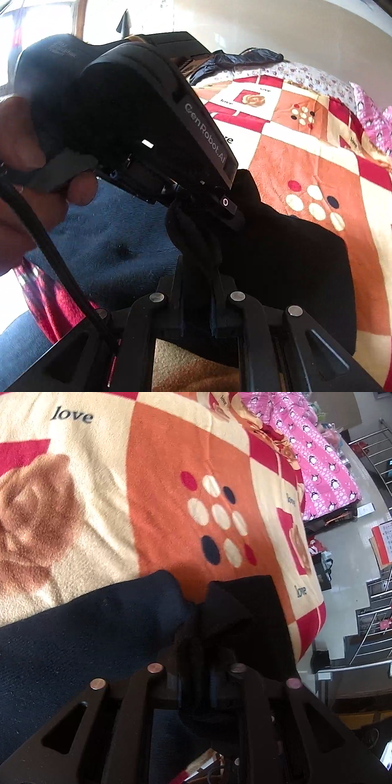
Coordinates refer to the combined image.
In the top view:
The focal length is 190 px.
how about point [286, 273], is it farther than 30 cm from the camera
Nope.
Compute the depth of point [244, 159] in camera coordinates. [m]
0.333 m.
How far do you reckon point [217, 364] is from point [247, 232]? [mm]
106 mm.
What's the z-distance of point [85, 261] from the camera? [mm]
135 mm.
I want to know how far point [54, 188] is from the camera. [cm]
6.3 cm.
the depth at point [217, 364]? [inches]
3.6 in.
